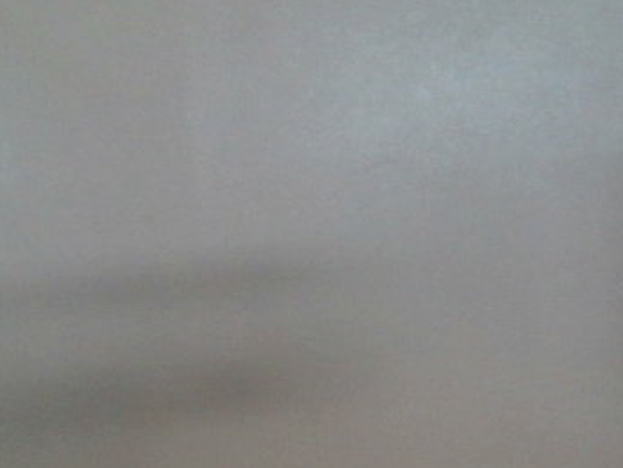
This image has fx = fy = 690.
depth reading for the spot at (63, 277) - 62.0 cm.
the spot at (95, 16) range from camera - 59.8 cm.
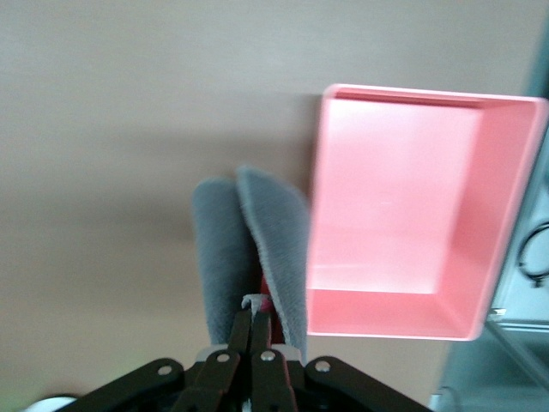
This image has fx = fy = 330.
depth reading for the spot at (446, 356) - 59.8 cm.
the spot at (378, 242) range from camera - 51.9 cm.
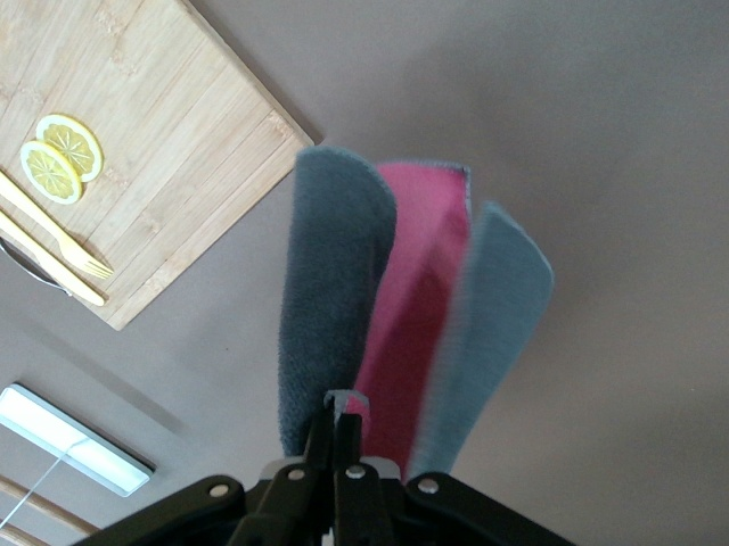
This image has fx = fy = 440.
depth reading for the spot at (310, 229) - 17.6 cm.
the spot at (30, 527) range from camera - 81.9 cm.
